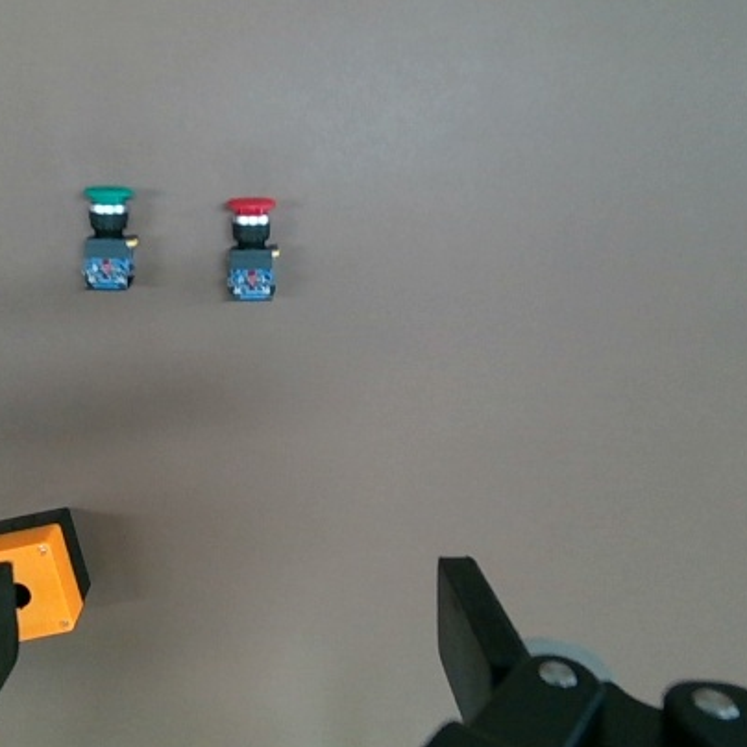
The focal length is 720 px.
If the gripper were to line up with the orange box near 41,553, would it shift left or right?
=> left
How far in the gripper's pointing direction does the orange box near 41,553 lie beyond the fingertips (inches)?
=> 14.8in
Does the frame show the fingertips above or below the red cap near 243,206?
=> below
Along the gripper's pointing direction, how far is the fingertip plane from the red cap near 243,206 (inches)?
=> 15.7in
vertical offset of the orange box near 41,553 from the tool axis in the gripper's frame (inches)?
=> 6.8in down
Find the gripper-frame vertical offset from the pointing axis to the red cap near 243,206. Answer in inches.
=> 3.7in up
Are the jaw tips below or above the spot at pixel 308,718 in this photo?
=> above
